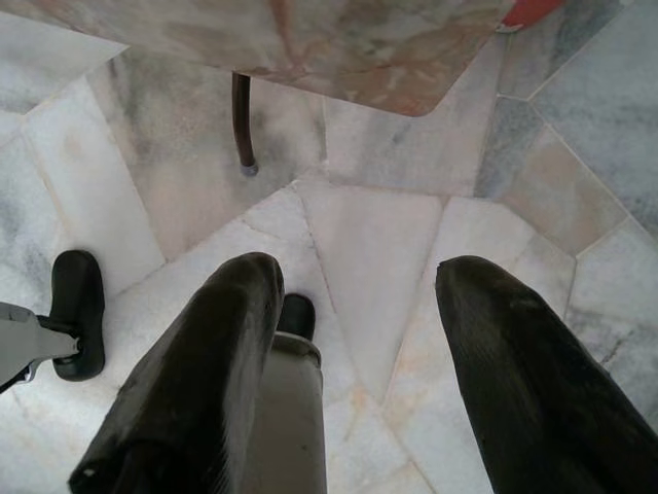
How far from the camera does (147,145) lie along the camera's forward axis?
0.64m

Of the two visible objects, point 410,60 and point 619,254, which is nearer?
point 410,60

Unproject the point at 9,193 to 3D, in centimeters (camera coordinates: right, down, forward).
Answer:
(-49.4, -7.0, 63.7)

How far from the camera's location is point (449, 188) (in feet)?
2.17

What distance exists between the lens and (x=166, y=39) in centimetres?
35.3

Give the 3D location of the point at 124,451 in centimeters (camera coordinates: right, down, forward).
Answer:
(-3.0, 3.1, 6.0)

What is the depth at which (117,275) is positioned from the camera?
642mm

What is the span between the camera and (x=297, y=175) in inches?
25.66

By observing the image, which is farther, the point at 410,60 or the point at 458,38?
the point at 410,60

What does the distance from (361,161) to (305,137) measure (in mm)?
96

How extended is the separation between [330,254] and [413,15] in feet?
1.43

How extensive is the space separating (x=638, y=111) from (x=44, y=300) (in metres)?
1.01

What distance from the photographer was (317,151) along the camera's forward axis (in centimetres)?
65.4

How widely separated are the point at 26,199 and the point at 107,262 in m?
0.16

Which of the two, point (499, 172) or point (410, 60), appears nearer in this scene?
point (410, 60)

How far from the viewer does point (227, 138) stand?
647 mm

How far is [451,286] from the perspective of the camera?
3.66 inches

